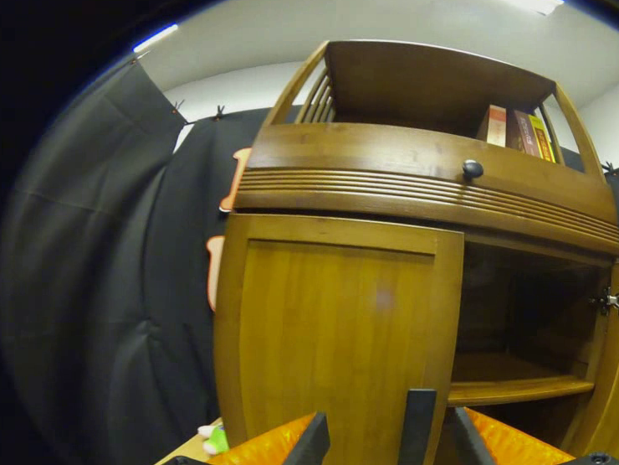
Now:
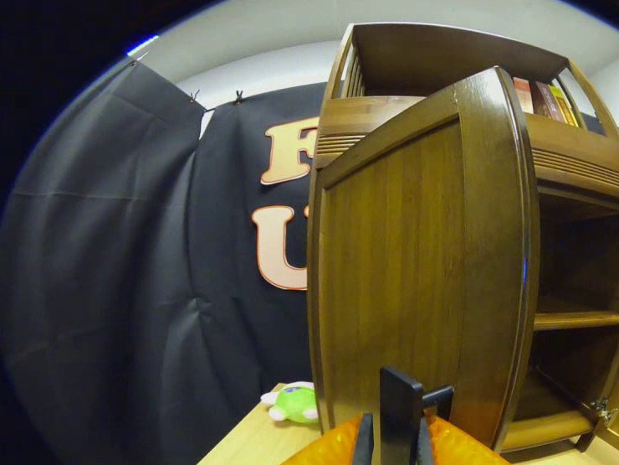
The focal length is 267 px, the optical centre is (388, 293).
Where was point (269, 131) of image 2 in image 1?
[237, 154]
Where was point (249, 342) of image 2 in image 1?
[195, 370]
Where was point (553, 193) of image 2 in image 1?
[509, 245]
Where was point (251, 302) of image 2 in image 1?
[200, 330]
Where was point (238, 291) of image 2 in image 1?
[189, 318]
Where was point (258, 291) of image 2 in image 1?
[206, 320]
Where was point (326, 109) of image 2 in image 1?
[262, 136]
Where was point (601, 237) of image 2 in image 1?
[567, 292]
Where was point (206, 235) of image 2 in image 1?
[162, 257]
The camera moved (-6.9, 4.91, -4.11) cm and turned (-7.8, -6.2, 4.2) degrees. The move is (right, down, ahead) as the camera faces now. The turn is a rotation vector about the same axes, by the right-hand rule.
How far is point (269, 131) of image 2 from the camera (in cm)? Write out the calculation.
In image 1: (237, 154)
Lens distortion: too large to triangulate
Depth ≈ 75.7 cm
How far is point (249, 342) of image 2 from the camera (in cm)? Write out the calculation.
In image 1: (195, 370)
Lens distortion: too large to triangulate
Depth ≈ 91.7 cm
